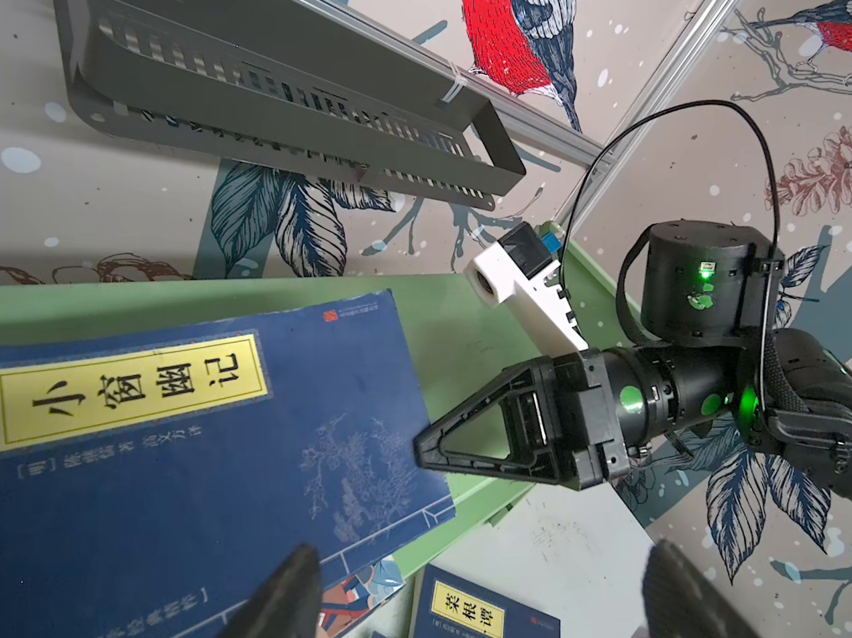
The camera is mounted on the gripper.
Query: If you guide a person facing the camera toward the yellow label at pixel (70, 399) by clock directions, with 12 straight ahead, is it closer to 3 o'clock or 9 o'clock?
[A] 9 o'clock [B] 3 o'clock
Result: [B] 3 o'clock
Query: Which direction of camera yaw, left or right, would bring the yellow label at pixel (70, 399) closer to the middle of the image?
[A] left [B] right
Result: [A] left
